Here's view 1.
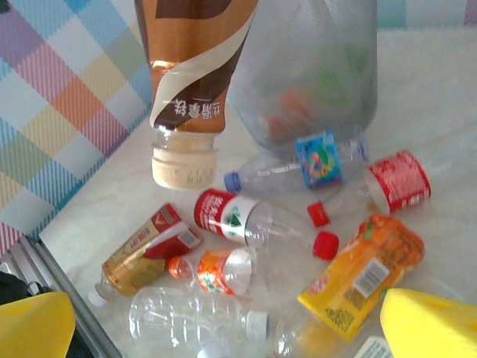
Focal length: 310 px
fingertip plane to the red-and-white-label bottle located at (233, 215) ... 27.1 cm
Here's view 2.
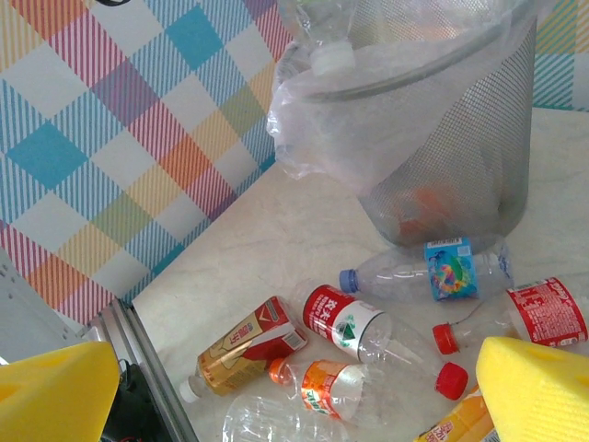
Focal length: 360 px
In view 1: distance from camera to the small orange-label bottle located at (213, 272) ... 36.4 cm
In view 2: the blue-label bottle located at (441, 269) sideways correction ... right 16.5 cm
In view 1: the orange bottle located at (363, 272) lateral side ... right
